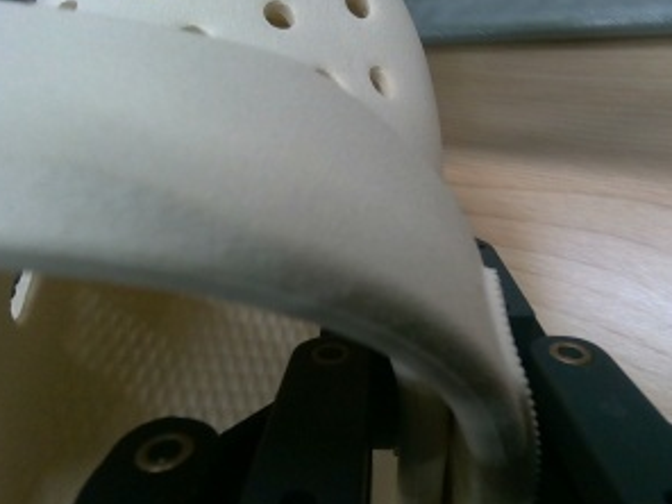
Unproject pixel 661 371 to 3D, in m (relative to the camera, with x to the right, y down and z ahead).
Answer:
(0.091, 0.033, 0.131)

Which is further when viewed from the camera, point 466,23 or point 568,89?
point 466,23

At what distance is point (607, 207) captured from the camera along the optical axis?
15.4 cm

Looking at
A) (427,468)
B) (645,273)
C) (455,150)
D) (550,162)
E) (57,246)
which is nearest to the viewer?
(57,246)

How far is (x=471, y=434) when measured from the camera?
65 mm

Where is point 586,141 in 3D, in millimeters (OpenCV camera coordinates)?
(88, -39, 166)

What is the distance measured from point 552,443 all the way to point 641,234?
110mm

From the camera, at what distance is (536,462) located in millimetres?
66

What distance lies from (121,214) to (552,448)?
59mm

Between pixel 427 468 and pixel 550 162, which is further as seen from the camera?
pixel 550 162

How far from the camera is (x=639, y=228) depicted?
14.7cm

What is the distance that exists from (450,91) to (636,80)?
73 millimetres

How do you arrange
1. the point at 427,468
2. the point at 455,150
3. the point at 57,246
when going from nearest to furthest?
the point at 57,246
the point at 427,468
the point at 455,150

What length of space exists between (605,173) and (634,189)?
0.036 ft

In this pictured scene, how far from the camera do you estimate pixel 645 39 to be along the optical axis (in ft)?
0.551

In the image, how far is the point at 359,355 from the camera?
0.254ft

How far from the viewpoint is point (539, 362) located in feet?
0.231

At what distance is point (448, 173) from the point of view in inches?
7.60

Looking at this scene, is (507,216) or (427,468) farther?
(507,216)

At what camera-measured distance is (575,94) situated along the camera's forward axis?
17.5cm

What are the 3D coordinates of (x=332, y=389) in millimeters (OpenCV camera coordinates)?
(0, 19, 69)

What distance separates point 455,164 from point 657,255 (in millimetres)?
80

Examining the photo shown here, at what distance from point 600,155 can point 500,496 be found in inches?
5.31
